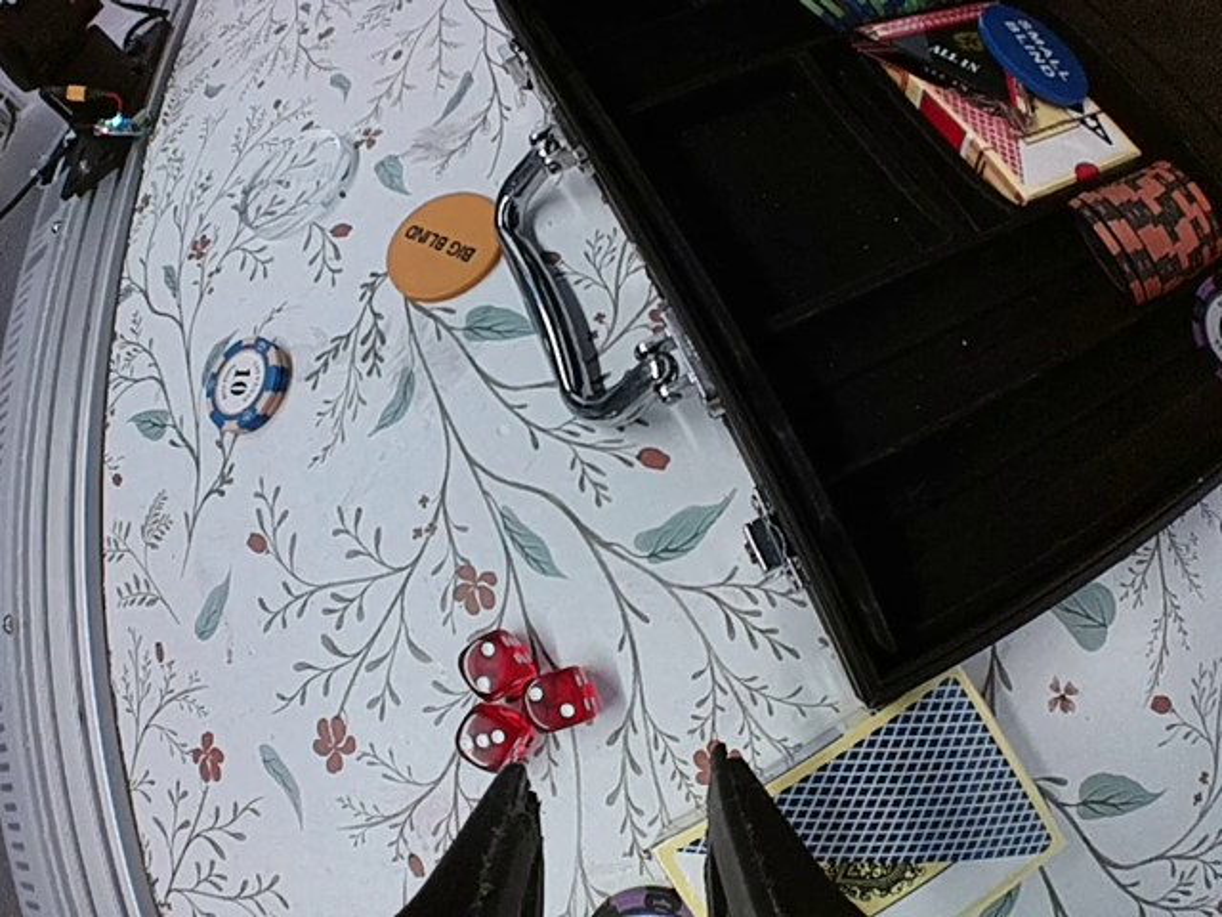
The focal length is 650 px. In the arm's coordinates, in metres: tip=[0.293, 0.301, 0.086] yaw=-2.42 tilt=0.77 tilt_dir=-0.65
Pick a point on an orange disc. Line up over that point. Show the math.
Orange disc: at (443, 249)
Where the gripper would land: (677, 731)
Offset right in the picture ≈ -0.077 m
Offset up in the picture ≈ 0.165 m
Picture right, in the arm's axes = (cos(yaw), sin(yaw)) = (cos(-2.42), sin(-2.42)) = (-0.751, -0.661)
Picture up, in the arm's axes = (-sin(yaw), cos(yaw)) = (0.661, -0.751)
Move = offset right × picture right + offset up × picture up = -0.077 × (-0.751, -0.661) + 0.165 × (0.661, -0.751) = (0.167, -0.073) m
New position = tip + move = (0.293, 0.301) + (0.167, -0.073) = (0.460, 0.228) m
Length of the move = √(0.167² + (-0.073)²) = 0.182 m
Lined up already (within 0.02 m)? 0.182 ≥ 0.02, so no
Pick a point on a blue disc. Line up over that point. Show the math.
Blue disc: at (1024, 46)
Where the gripper would land: (677, 731)
Offset right in the picture ≈ 0.143 m
Offset up in the picture ≈ 0.207 m
Picture right, in the arm's axes = (cos(yaw), sin(yaw)) = (cos(-2.42), sin(-2.42)) = (-0.751, -0.661)
Picture up, in the arm's axes = (-sin(yaw), cos(yaw)) = (0.661, -0.751)
Move = offset right × picture right + offset up × picture up = 0.143 × (-0.751, -0.661) + 0.207 × (0.661, -0.751) = (0.029, -0.250) m
New position = tip + move = (0.293, 0.301) + (0.029, -0.250) = (0.322, 0.051) m
Length of the move = √(0.029² + (-0.250)²) = 0.252 m
Lined up already (within 0.02 m)? 0.252 ≥ 0.02, so no
